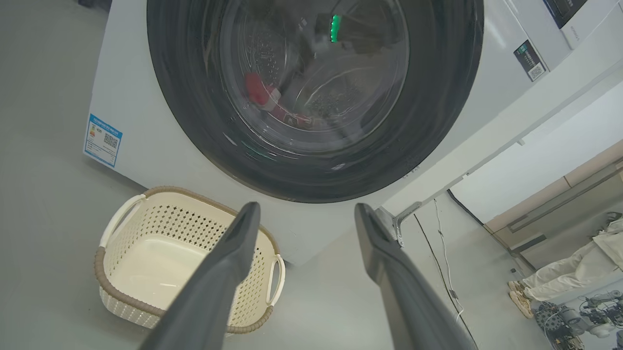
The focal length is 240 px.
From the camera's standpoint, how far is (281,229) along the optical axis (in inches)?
22.40

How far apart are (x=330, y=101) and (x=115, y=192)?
0.49 m

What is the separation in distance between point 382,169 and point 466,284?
160.5 cm

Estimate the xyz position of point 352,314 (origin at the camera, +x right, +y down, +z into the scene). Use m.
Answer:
(0.124, 0.431, 0.718)

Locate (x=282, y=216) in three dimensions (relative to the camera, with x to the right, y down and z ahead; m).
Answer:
(-0.067, 0.101, 0.545)

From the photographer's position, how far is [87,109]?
0.55 m

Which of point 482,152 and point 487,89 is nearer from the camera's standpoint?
point 487,89

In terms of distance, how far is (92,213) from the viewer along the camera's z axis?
43.6cm

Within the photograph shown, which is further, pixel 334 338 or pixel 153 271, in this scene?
pixel 334 338

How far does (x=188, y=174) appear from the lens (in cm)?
49.4

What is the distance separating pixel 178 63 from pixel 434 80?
380mm

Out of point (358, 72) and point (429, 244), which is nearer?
point (358, 72)

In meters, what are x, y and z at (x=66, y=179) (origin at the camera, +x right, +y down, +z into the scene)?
(-0.483, 0.011, 0.439)

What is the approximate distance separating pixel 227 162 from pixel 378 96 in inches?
11.24

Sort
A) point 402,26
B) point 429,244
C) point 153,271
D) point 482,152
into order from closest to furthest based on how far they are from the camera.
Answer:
point 402,26 < point 153,271 < point 482,152 < point 429,244

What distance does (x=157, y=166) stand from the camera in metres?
0.49

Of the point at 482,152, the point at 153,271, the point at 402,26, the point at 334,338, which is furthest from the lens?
the point at 482,152

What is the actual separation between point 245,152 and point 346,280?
1.981ft

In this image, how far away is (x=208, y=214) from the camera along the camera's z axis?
48.4 cm

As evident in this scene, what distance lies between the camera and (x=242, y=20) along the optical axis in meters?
0.36

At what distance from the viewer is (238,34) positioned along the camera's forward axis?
0.37m

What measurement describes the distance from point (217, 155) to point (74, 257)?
295 millimetres

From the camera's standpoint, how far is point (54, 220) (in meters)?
0.39
